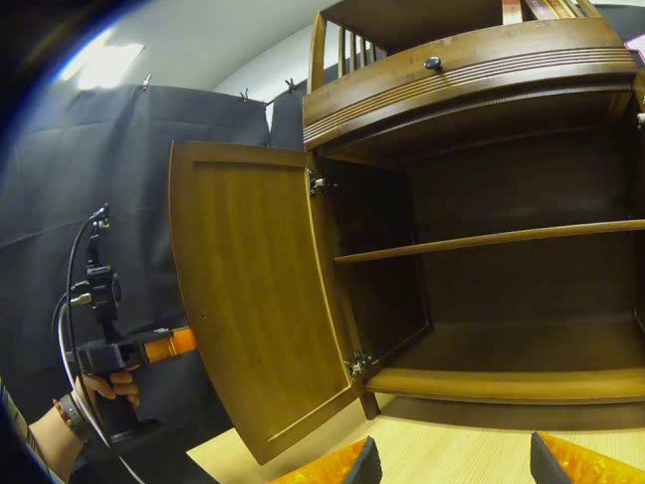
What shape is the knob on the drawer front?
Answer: Rounded
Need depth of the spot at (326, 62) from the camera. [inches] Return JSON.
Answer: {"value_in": 50.8}
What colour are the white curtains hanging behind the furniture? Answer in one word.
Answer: Black
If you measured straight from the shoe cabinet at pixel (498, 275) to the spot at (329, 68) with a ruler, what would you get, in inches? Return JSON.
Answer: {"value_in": 48.9}
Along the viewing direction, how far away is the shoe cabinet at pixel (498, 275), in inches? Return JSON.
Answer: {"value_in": 29.3}
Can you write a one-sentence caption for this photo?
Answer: A hand-held gripper reaches toward the open door of a brown wooden cabinet in front of black curtains.
